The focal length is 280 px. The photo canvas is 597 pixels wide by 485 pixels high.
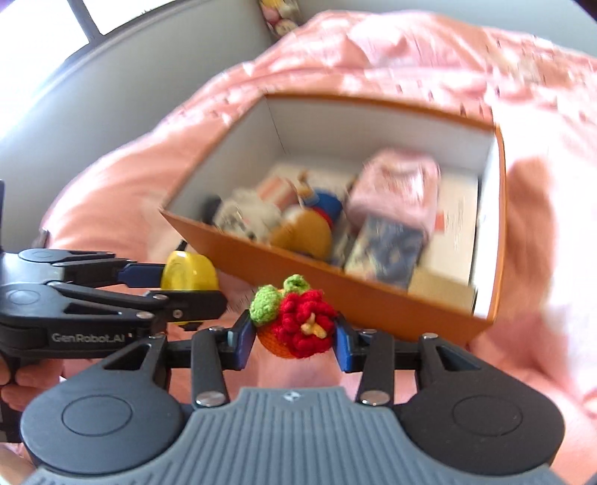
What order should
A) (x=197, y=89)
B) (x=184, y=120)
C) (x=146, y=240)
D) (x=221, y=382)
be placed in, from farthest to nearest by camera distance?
(x=197, y=89)
(x=184, y=120)
(x=146, y=240)
(x=221, y=382)

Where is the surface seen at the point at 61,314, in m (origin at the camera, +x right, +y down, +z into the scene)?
(-0.096, 0.025, 0.082)

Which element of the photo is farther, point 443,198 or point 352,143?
point 352,143

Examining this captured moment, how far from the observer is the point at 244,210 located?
285 millimetres

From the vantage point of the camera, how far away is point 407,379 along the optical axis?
0.20 m

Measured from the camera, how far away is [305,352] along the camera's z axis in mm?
119

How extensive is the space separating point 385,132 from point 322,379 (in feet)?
0.92

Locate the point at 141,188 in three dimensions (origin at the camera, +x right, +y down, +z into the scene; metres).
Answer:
(-0.207, -0.086, 0.327)

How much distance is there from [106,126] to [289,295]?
1528 mm

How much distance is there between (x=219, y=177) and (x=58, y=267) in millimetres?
214

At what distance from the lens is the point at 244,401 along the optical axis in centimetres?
5.7

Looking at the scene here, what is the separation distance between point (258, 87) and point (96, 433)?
65.8 cm

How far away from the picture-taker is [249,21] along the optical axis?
1.55m

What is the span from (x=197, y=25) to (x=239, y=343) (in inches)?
78.03

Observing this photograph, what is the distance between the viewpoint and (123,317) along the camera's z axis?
10.1 centimetres

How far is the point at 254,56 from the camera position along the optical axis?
173.2cm

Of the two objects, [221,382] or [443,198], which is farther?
[443,198]

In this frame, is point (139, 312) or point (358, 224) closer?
point (139, 312)

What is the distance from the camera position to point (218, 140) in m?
0.29

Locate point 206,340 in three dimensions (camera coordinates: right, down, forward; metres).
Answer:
(-0.031, 0.030, 0.088)

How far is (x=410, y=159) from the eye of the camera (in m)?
0.29

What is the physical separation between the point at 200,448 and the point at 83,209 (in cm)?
37.1

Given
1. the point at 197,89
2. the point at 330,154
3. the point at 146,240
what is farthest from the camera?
the point at 197,89
